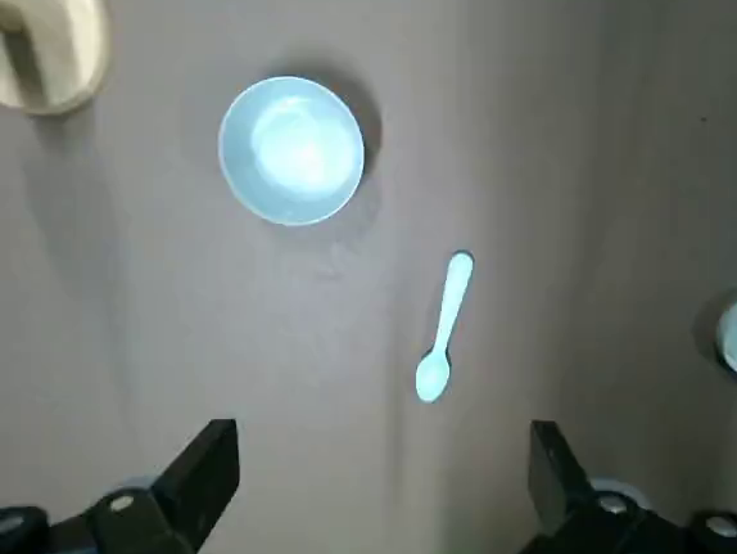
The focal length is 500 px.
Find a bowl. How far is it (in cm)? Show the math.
Location: (292, 149)
Endpoints: (291, 77), (291, 225)
Apparent span = 225 − 77 = 148 px
True span ≈ 12.4 cm
Depth = focal length × true span ÷ apparent span = 500 × 12.4 ÷ 148 = 41.9 cm
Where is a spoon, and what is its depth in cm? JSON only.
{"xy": [434, 368], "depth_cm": 51.5}
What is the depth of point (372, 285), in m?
0.493
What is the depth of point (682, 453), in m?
0.540
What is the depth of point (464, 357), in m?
0.513
